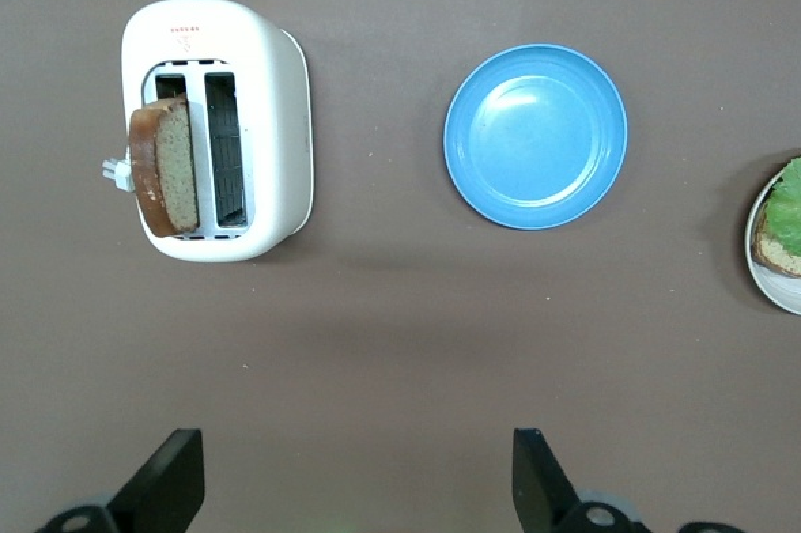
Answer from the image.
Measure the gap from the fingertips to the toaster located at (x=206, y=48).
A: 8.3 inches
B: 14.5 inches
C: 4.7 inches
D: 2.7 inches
B
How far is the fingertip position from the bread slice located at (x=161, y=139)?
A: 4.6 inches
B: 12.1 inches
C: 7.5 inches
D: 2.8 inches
B
